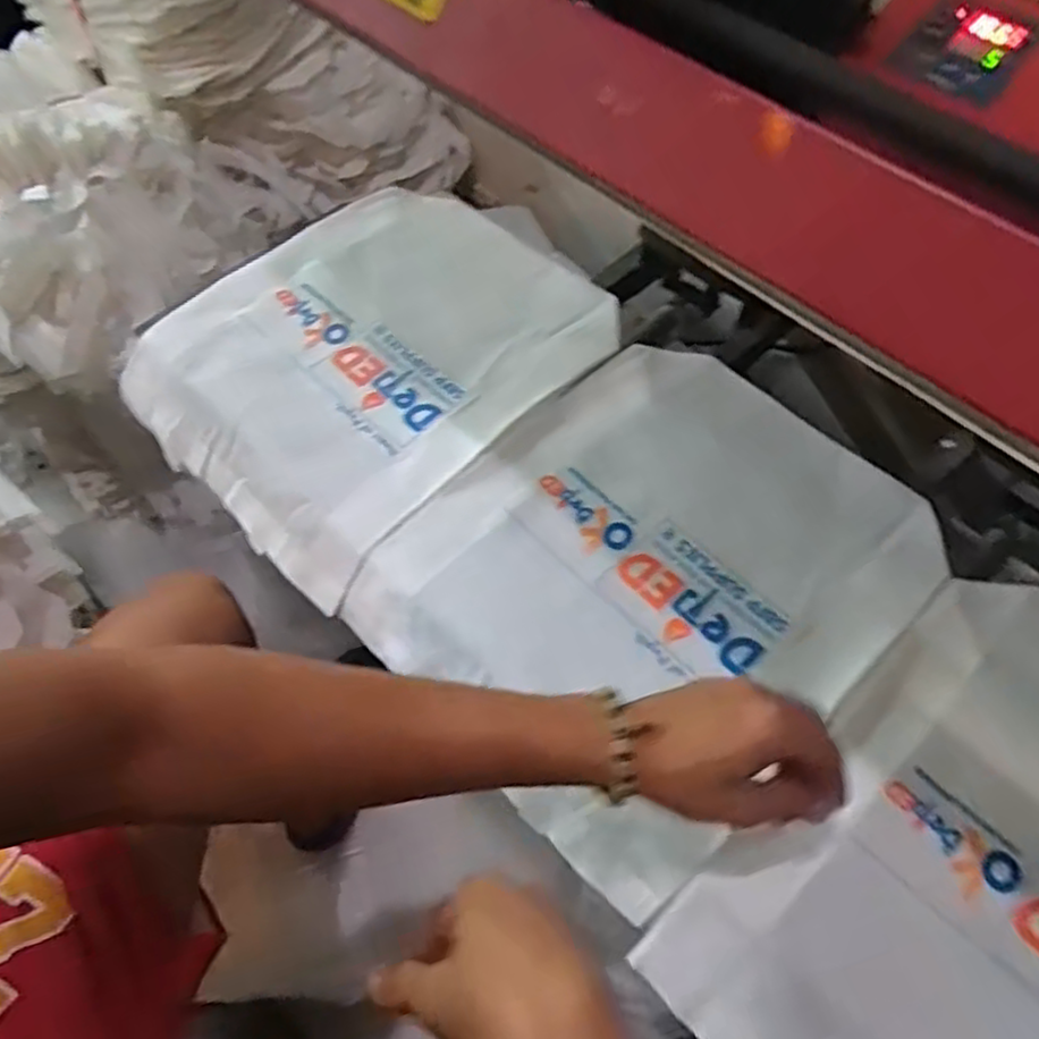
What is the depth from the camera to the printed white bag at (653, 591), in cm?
63.2
